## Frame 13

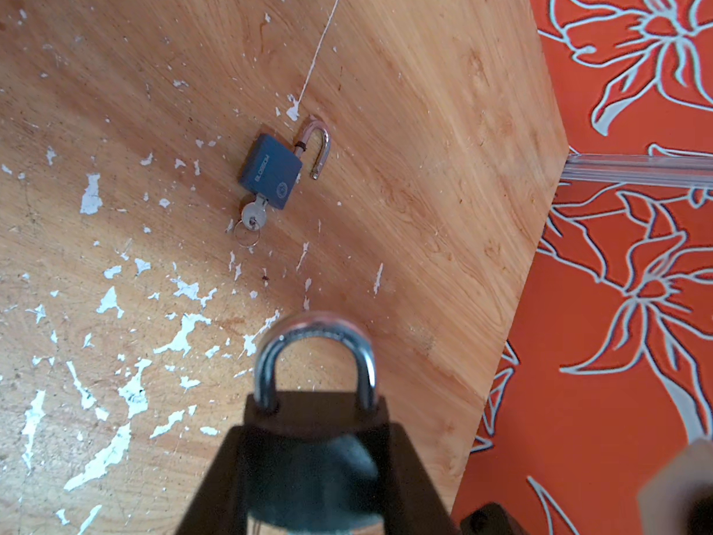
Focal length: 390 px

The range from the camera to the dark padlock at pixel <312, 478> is 8.6 centimetres.
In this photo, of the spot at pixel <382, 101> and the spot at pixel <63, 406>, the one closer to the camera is the spot at pixel <63, 406>.
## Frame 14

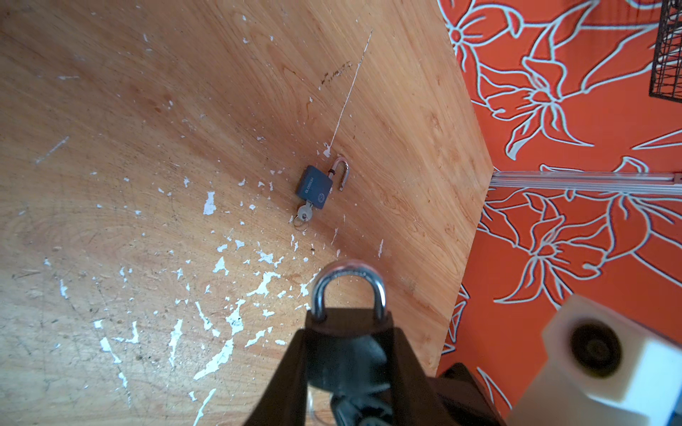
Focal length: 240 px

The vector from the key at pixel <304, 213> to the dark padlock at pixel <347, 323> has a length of 19.6 centimetres.
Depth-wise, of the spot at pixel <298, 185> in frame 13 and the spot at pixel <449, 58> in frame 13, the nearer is the spot at pixel <298, 185> in frame 13.
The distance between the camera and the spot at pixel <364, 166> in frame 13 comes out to 33.6 centimetres.
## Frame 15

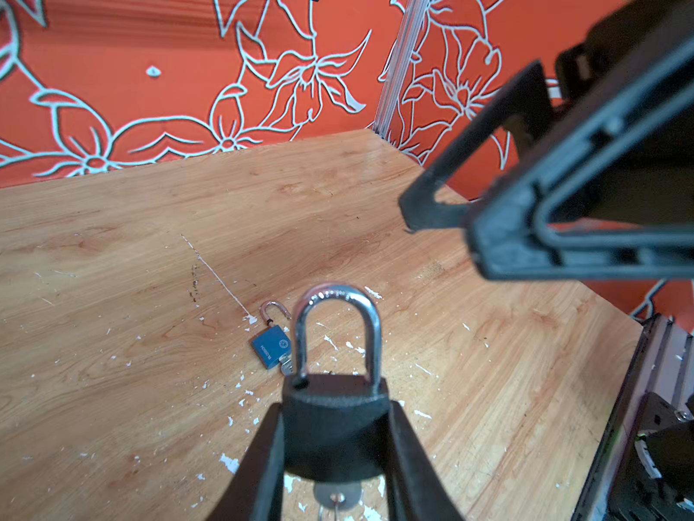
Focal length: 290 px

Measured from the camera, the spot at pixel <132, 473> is 24.3 centimetres away.
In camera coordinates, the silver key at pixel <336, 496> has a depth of 9.4 centimetres.
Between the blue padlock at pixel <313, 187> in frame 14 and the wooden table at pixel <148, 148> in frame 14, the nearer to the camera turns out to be the wooden table.
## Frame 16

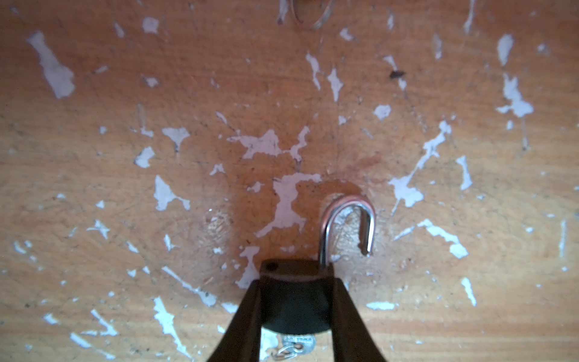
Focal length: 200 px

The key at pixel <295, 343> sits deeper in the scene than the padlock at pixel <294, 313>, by 2.1 centimetres.
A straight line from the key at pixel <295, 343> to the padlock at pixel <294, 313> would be 3.6 centimetres long.
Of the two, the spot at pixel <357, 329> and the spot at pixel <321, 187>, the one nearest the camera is the spot at pixel <357, 329>.
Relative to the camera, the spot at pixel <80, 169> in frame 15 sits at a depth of 46.5 centimetres.
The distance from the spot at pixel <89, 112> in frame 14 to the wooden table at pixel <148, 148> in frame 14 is 3.5 centimetres.
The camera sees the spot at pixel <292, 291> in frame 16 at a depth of 8.3 centimetres.
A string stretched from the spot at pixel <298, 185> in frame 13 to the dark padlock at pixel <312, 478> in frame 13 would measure 22.3 centimetres.
